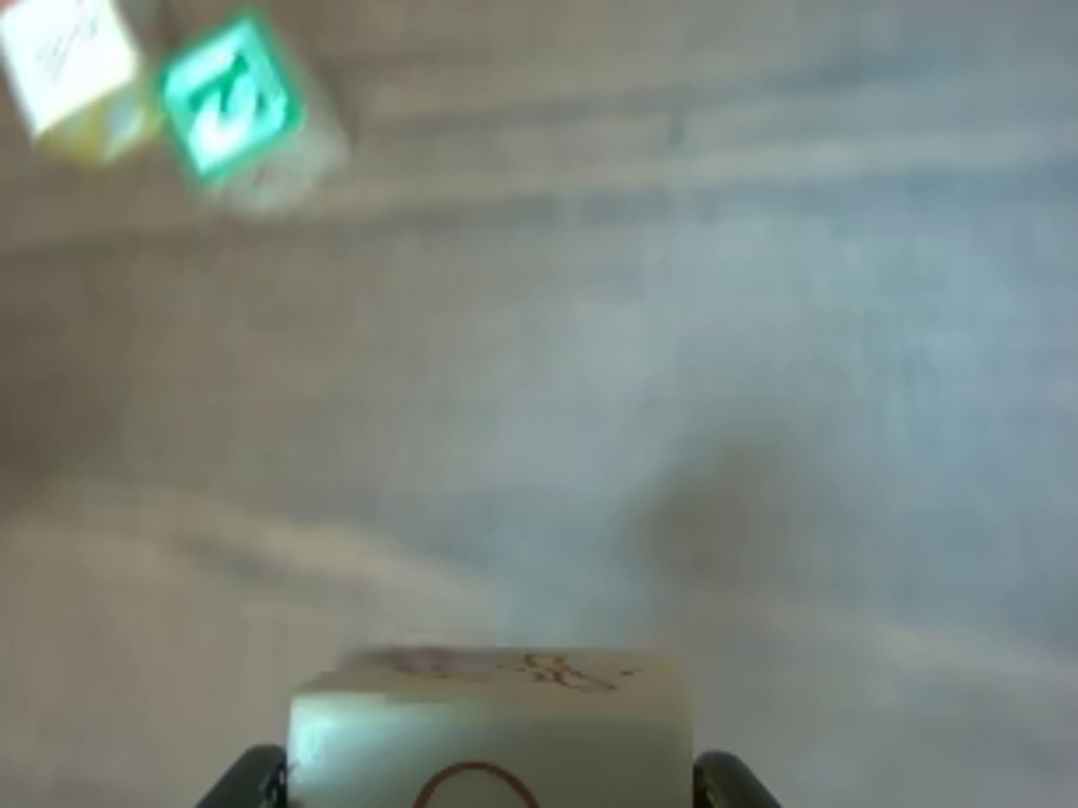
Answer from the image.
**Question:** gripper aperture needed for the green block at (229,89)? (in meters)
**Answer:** Approximately 0.030 m.

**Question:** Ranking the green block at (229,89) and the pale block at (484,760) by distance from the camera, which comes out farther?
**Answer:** I think the green block.

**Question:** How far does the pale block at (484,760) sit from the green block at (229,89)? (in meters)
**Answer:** Estimated: 0.200 m.

